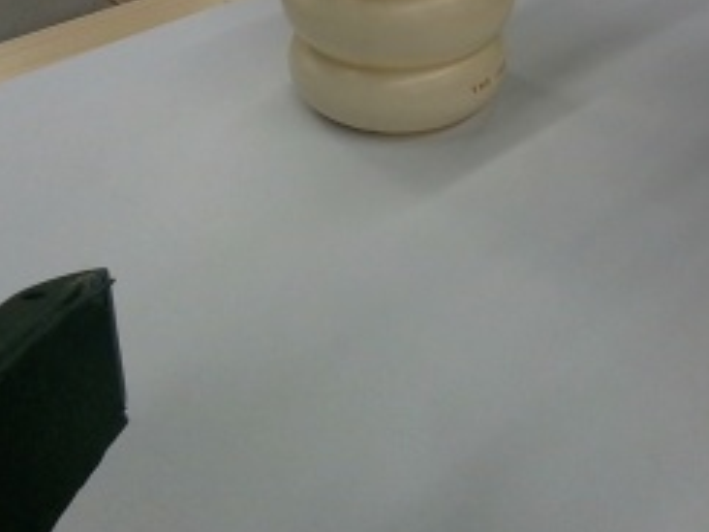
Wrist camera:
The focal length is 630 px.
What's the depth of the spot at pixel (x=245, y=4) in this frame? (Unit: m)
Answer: Its depth is about 0.388 metres.
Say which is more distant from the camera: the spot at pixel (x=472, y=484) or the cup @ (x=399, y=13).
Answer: The cup @ (x=399, y=13) is farther.
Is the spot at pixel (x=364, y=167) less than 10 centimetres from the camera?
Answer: nope
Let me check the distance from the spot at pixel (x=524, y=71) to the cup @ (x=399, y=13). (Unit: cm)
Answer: Close to 11.2 centimetres.
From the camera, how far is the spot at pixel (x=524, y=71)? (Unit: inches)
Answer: Depth: 12.8 inches.
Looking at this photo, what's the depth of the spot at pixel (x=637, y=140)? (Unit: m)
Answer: Roughly 0.282 metres from the viewpoint.
